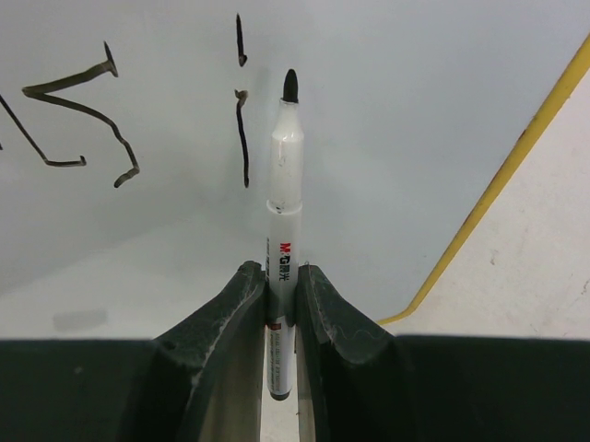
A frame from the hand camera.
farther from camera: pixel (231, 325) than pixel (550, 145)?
Nope
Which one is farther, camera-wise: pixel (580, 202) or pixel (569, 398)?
My answer is pixel (580, 202).
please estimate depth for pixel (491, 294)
I'd say 31 cm.
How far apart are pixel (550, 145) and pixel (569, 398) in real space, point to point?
Looks like 34 cm.
